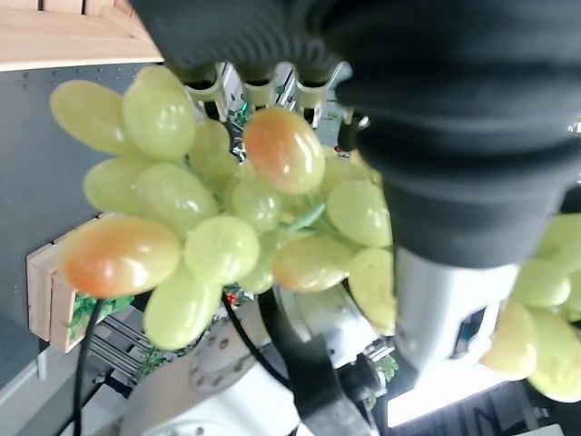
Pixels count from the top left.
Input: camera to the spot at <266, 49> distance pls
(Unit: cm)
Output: 7.1 centimeters
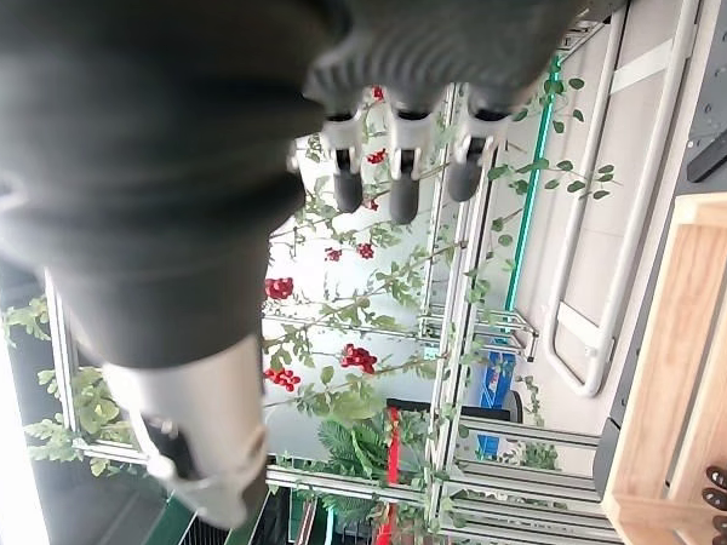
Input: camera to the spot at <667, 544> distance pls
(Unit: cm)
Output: 32.2 centimeters
